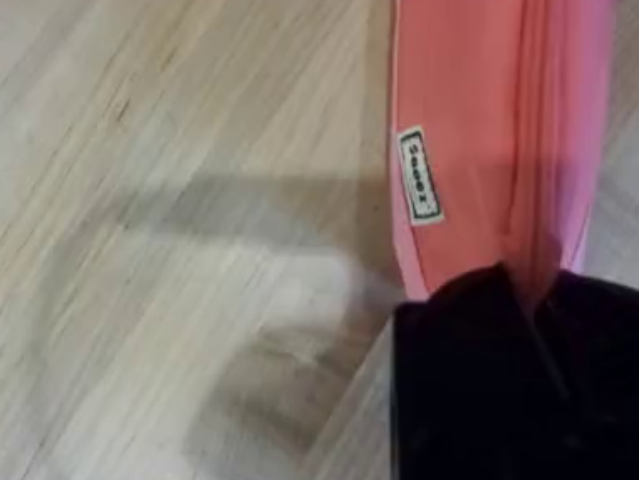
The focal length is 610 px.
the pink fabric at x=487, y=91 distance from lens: 18.4 centimeters
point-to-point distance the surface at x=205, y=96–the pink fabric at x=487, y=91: 13.6 centimeters
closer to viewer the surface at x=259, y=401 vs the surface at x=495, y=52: the surface at x=495, y=52
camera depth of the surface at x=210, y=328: 26.8 centimeters
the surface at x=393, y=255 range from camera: 26.9 centimeters
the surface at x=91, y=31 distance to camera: 27.4 centimeters
